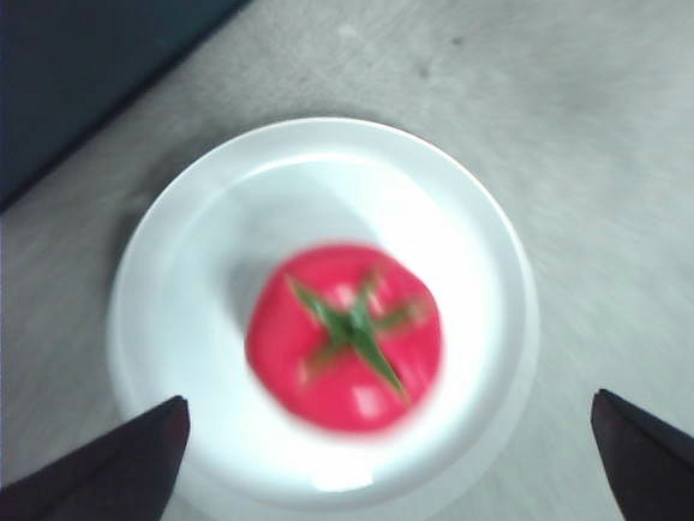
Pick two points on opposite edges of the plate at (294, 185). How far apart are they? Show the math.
Actual size ~ 19.8 cm
Edge pixels: (203, 156), (446, 503)
Size in the image = sqrt((446 - 203)**2 + (503 - 156)**2) = 424 px
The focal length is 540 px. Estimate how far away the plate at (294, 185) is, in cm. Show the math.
Depth = focal length * actual size / size in the image = 540 * 19.8 / 424 = 25.2 cm
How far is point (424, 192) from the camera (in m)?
0.259
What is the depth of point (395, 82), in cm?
26.4
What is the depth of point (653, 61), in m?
0.293
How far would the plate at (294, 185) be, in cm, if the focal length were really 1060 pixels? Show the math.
Depth = focal length * actual size / size in the image = 1060 * 19.8 / 424 = 49.5 cm
